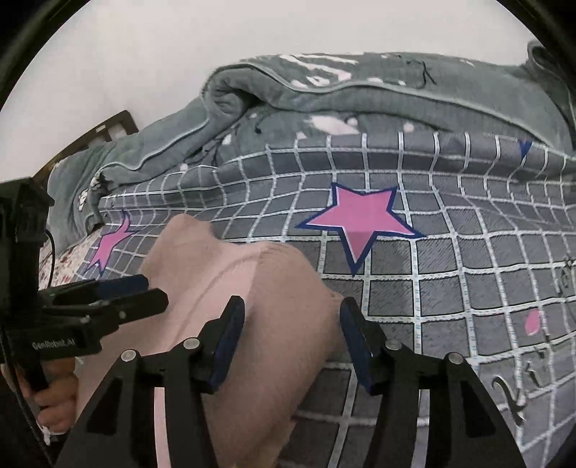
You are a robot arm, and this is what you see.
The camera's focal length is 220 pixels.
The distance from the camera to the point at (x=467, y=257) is 0.152 m.
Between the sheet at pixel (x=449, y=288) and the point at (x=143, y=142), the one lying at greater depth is the point at (x=143, y=142).
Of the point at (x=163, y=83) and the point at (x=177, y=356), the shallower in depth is the point at (x=177, y=356).
